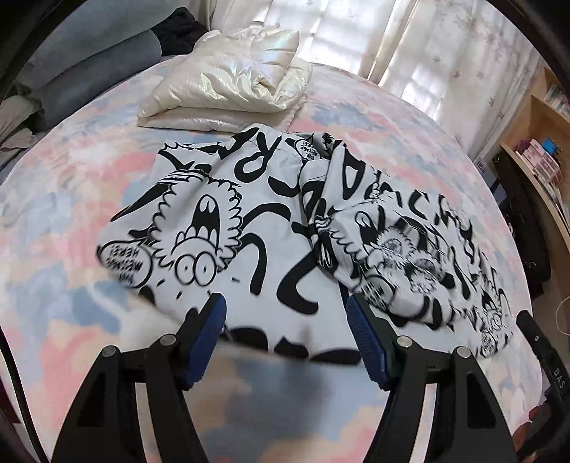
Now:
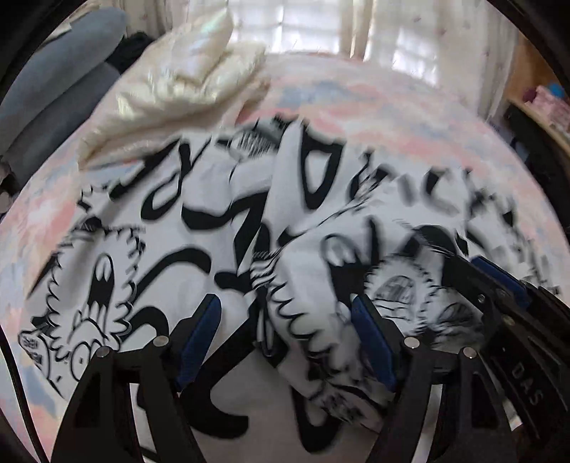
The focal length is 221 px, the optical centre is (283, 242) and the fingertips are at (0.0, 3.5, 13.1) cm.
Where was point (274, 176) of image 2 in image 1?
[329, 174]
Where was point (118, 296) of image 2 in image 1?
[229, 223]
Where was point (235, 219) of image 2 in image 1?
[306, 193]
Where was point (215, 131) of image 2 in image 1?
[282, 131]
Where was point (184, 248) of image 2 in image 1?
[274, 202]
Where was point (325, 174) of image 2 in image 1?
[354, 180]
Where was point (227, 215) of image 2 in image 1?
[298, 190]
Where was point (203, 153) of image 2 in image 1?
[278, 146]
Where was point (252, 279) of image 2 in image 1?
[316, 227]
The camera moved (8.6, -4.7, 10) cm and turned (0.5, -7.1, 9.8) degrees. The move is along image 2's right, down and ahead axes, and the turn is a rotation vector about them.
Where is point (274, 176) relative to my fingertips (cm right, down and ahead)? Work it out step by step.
Match in image 1: (329, 174)
Lens distortion: small
Corrected for the turn = (329, 174) rotated by (-0.5, 7.1, -9.8) degrees = (346, 165)
Parallax in x = 346 − 274 = 72 px
Pixels from centre = 346 − 283 = 63 px
Depth = (focal length × move right − pixels from centre × move ahead) ÷ parallax = (221 × 8.6 − 63 × 10) ÷ 72 = (1900.6 − 630) ÷ 72 = 1270.6 ÷ 72 = 17.6 cm
Right of the camera ≈ -0.8 cm
Down from the camera ≈ -5.4 cm
Offset = (right, down, depth) − fingertips = (-0.8, -5.4, 17.6) − (0.0, 3.5, 13.1) = (-0.8, -8.9, 4.5) cm
Between the fingers? no
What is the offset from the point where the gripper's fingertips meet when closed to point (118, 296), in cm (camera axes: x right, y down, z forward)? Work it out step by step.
Match in image 1: (229, 223)
Lens distortion: too large to triangulate
Depth by eye ≈ 12.3 cm
Right of the camera ≈ -12.0 cm
Down from the camera ≈ 4.0 cm
Offset = (right, down, depth) − fingertips = (-12.0, 4.0, 12.3) − (0.0, 3.5, 13.1) = (-12.0, 0.5, -0.8) cm
Between the fingers? no
